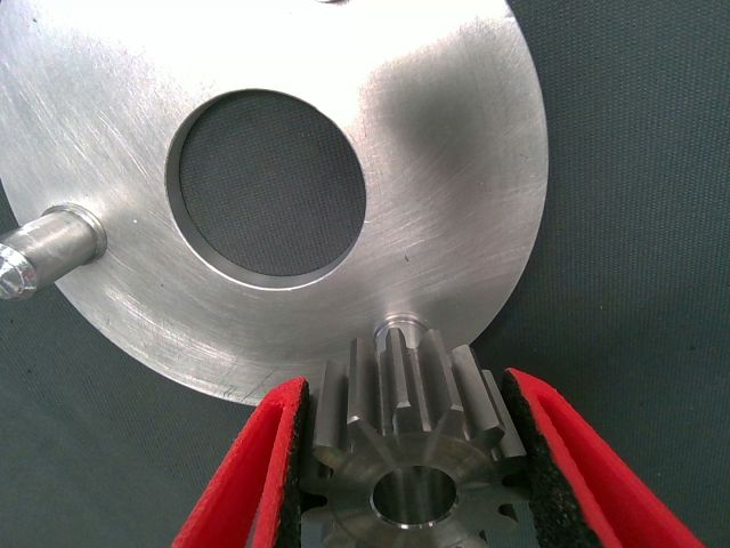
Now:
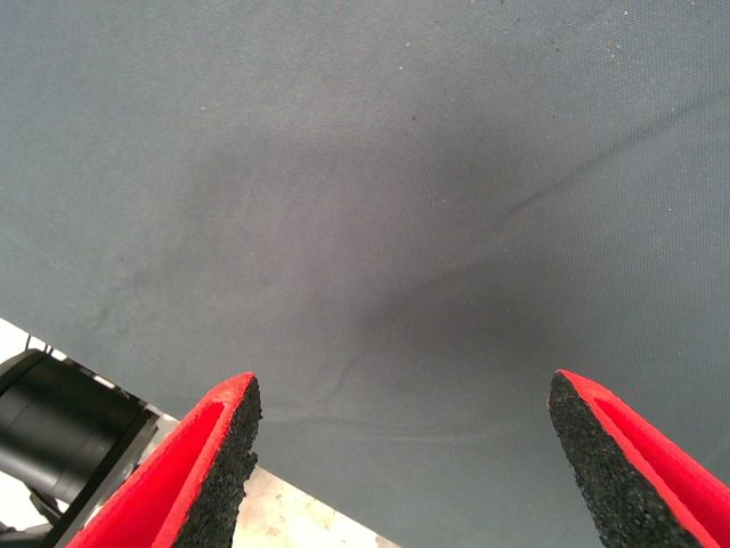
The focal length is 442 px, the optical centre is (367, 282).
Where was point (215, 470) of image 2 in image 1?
on the gripper
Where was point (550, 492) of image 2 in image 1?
out of view
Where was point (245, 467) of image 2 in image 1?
on the gripper
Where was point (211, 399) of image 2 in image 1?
on the gripper
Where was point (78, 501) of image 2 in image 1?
out of view
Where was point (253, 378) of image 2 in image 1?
on the gripper
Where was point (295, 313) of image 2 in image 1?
out of view
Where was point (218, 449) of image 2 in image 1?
on the gripper
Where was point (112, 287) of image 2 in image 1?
out of view
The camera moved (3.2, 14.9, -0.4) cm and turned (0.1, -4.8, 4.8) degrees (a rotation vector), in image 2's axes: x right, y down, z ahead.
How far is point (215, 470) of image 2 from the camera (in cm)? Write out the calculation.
In image 1: it moves with the camera, so can't triangulate
Depth ≈ 7.0 cm
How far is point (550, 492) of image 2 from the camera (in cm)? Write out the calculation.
In image 1: out of view, so can't triangulate
Depth ≈ 24.7 cm
